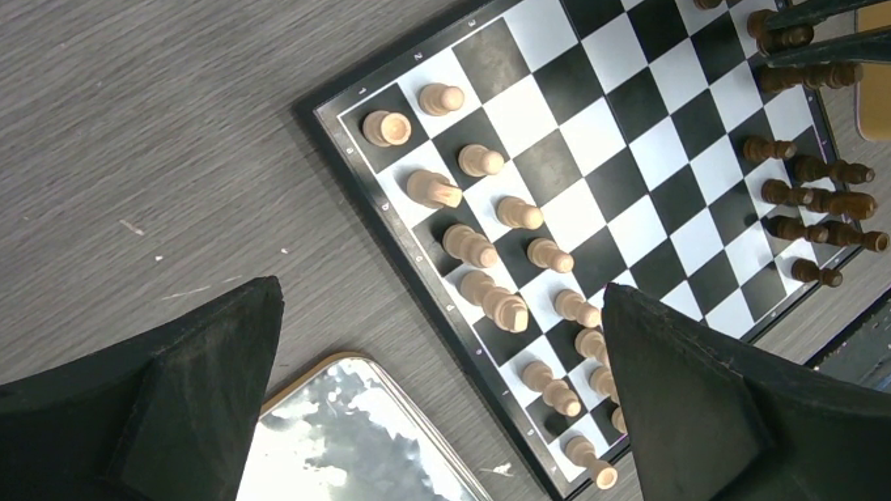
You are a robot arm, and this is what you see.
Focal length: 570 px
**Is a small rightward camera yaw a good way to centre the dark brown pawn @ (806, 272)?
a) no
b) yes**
b

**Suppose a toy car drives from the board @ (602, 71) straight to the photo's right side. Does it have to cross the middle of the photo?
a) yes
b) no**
b

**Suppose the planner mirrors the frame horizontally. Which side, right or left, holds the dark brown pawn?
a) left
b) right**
a

